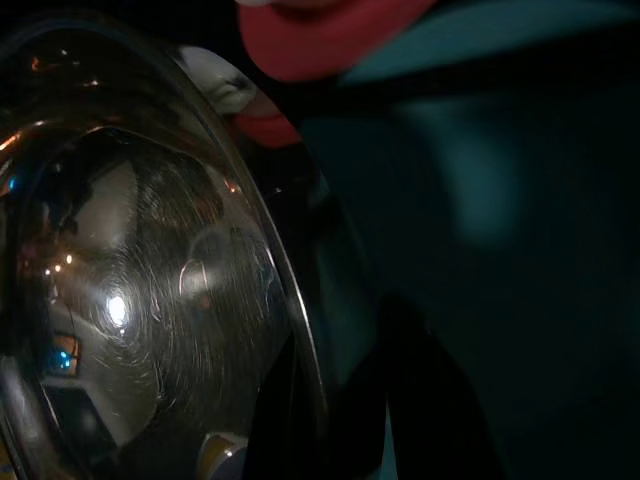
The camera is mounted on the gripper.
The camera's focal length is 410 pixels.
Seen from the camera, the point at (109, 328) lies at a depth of 6.1 inches.
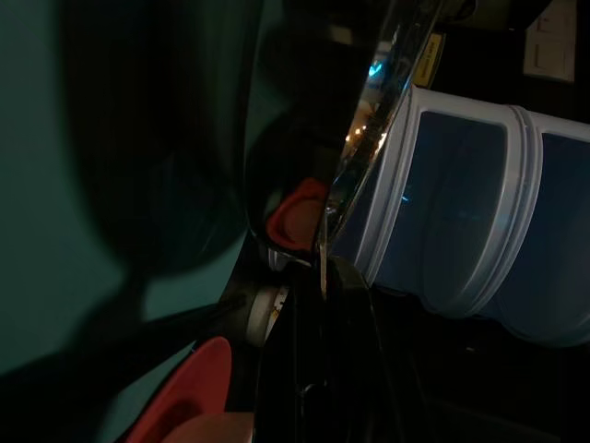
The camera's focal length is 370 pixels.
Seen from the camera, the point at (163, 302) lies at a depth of 5.9 inches.
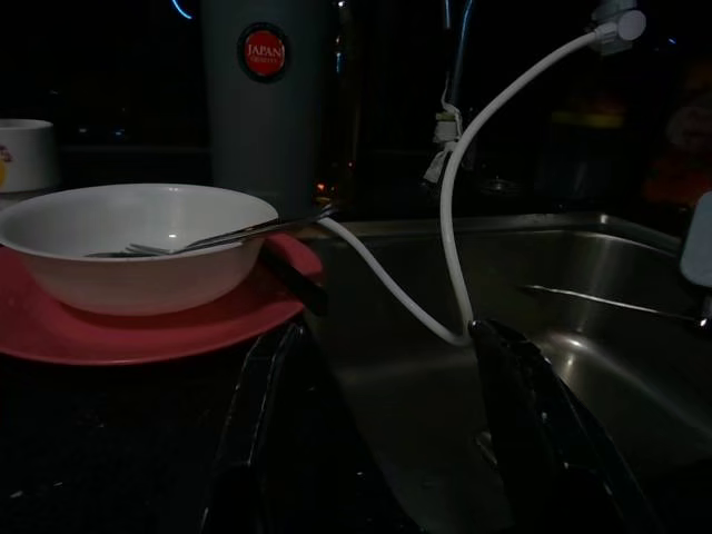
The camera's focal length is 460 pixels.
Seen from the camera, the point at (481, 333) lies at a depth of 4.1 inches.
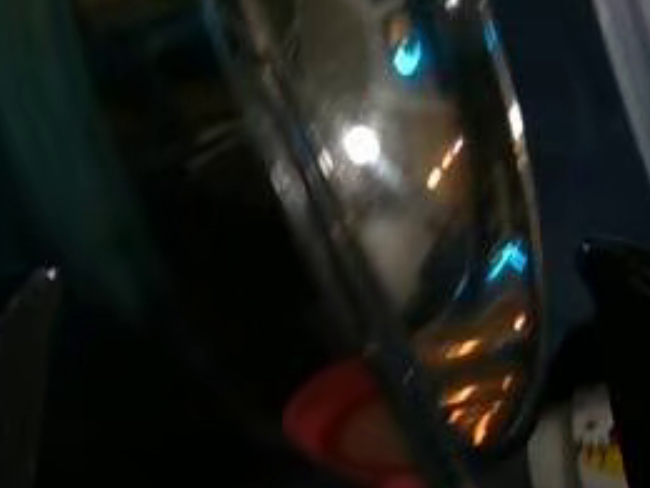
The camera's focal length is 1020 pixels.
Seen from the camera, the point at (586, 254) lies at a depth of 4.4 inches.
